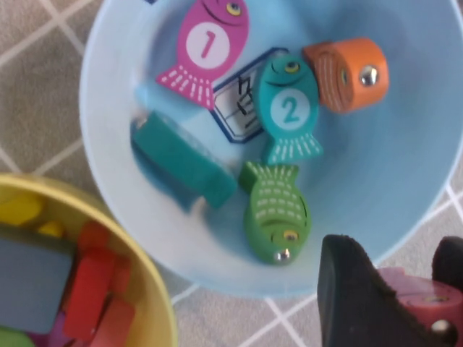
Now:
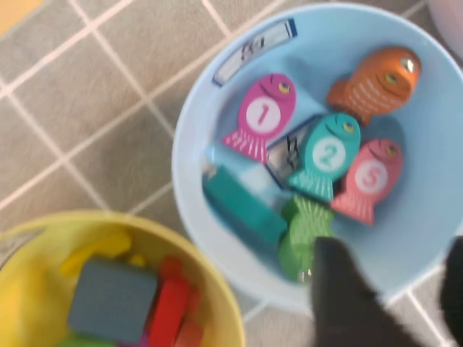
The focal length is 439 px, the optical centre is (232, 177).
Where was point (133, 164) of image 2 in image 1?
[43, 105]
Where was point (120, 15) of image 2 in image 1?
out of view
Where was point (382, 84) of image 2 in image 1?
moved
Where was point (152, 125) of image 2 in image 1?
[67, 54]
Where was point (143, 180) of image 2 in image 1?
[57, 126]
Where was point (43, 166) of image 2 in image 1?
out of view
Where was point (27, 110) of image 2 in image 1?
out of view
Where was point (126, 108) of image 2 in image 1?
[31, 29]
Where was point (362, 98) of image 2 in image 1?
moved
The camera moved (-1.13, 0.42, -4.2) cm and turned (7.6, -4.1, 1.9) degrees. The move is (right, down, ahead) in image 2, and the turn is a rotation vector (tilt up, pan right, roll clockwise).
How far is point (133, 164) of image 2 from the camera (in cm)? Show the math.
Match in image 1: (43, 105)
Lens distortion: small
With the camera's turn undone = (43, 105) rotated by (-7.6, 4.1, -1.9) degrees = (80, 171)
Shift in x = 80 - 133 = -53 px
Pixels from centre = 80 - 232 = -152 px
Depth = (focal length * move right - pixels from centre * move ahead) / shift = (439 * (-1.13) - (-152) * (-4.2)) / (-53) = (-496.07 - 638.4) / (-53) = -1134.47 / (-53) = 21.4 cm
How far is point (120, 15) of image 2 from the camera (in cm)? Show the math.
Match in image 1: out of view, so can't triangulate
Estimated depth: about 21.2 cm
